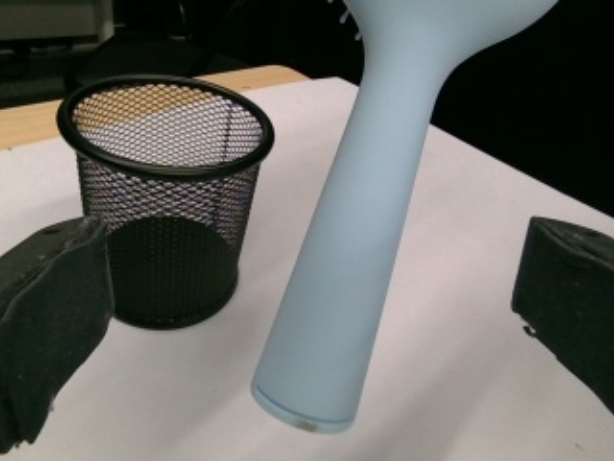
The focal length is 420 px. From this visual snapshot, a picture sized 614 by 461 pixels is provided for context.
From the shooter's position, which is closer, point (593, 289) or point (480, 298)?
point (593, 289)

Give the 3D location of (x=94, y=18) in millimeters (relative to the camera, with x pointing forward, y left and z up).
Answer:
(1480, 778, 778)

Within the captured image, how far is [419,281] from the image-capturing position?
284mm

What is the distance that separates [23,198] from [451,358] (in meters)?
0.28

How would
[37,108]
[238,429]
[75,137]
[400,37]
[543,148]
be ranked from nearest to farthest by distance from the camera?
[400,37] → [75,137] → [238,429] → [37,108] → [543,148]

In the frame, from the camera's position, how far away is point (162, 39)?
3.612ft

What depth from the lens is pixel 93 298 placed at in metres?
0.08

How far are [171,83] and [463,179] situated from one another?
301 mm

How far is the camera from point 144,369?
192mm

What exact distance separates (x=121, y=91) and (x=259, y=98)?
0.853 ft

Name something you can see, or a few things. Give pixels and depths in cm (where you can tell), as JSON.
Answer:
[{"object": "black mesh cup", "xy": [169, 193]}, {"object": "handle", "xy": [359, 239], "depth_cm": 10.7}]

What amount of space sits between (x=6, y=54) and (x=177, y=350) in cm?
211.4

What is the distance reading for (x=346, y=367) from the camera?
0.11m

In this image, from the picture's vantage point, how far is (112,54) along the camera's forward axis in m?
0.97

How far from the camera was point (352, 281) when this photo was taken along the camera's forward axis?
4.20 inches

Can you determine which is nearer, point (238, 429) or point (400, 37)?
point (400, 37)

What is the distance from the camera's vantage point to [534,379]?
0.801 feet

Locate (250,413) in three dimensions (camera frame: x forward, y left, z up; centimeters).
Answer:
(18.9, 2.6, -8.4)
